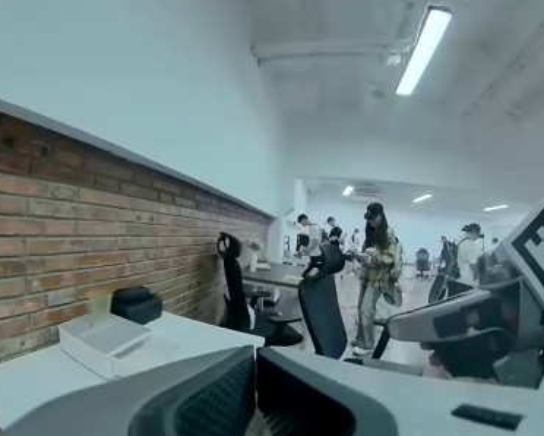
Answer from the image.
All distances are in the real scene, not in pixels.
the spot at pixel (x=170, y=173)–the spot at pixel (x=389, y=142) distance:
3.09 m
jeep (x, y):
no jeep in this image
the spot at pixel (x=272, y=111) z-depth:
2.56 m
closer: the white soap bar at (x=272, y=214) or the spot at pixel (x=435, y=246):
not visible
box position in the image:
(x=108, y=343)
